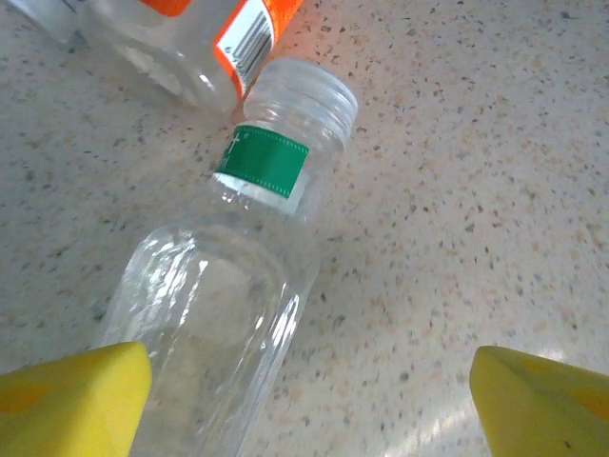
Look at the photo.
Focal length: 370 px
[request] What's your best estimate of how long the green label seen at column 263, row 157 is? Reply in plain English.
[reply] Around 1.0 in, longest side.
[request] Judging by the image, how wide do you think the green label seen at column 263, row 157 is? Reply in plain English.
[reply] About 0.7 in.
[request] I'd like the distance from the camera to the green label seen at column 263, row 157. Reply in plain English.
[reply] It's about 4.8 in away.
